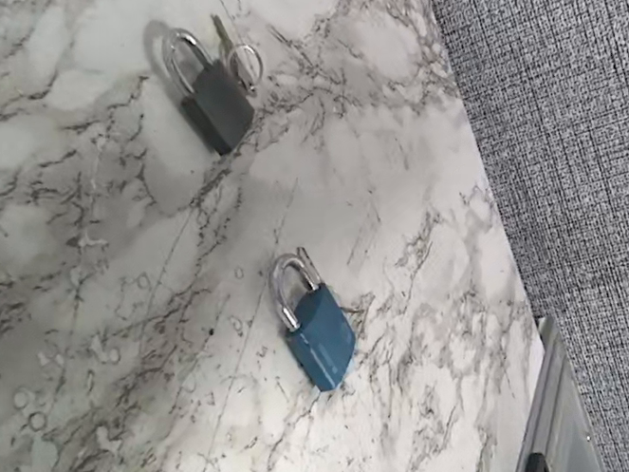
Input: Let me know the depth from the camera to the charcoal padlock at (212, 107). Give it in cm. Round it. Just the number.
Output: 28
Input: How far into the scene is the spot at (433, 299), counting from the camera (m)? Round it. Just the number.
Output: 0.45
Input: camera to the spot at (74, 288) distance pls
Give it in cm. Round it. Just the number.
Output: 22
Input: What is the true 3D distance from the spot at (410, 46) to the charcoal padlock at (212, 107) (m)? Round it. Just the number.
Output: 0.29
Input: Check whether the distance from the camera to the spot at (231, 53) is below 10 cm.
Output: No
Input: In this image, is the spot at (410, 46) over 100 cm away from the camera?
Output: No
